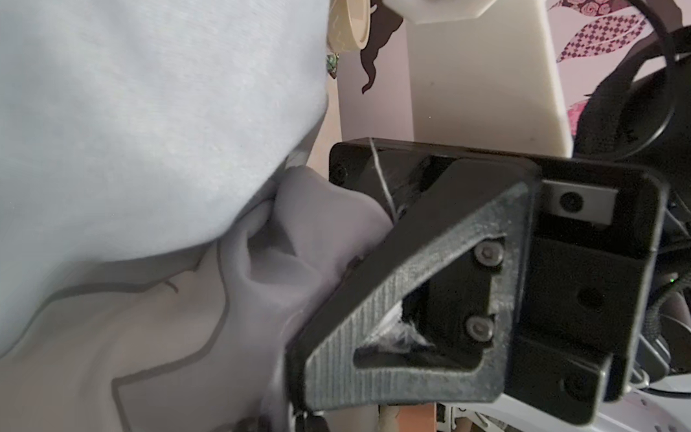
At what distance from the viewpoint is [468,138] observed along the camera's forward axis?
0.529 ft

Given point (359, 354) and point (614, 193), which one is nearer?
point (359, 354)

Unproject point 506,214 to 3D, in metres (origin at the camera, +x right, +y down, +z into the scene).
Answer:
(0.040, 0.000, 0.121)

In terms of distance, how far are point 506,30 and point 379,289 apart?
0.263 feet

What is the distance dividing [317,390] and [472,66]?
102 millimetres

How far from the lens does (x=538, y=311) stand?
0.145 m

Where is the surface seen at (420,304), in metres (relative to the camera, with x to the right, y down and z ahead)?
(0.021, 0.025, 0.137)

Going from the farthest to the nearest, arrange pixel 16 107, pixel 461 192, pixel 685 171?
pixel 685 171
pixel 461 192
pixel 16 107

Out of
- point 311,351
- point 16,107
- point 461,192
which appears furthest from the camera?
point 461,192

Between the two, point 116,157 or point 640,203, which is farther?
point 640,203

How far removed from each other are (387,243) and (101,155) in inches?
2.78

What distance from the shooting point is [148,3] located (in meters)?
0.050

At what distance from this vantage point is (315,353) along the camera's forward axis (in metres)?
0.090

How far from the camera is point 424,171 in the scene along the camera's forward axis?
14.3 cm

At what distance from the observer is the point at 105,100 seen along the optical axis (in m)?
0.052

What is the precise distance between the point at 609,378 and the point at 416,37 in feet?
0.364

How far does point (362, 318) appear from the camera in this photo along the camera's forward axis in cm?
9.9

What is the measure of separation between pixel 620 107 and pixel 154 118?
200 mm

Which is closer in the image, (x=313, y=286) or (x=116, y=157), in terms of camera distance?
(x=116, y=157)

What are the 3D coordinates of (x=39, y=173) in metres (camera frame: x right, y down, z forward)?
(-0.042, -0.005, 0.053)

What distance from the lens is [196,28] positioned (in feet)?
0.193

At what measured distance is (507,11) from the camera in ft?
0.419
